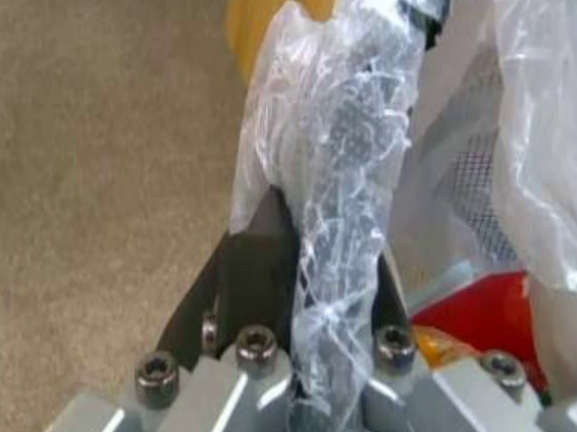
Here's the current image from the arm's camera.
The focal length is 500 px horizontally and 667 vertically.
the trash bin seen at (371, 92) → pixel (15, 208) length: 22.2 in
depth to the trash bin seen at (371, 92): 4.0 in
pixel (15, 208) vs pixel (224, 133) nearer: Pixel (15, 208)
